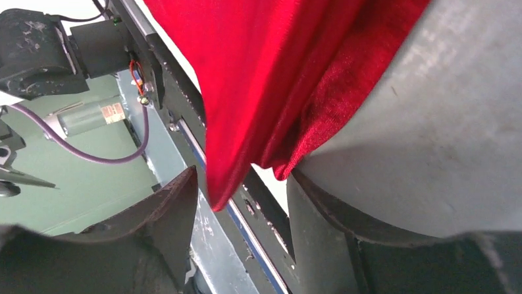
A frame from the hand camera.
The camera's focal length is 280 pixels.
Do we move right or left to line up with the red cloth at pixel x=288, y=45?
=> Right
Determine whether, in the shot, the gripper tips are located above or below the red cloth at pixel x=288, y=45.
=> Below
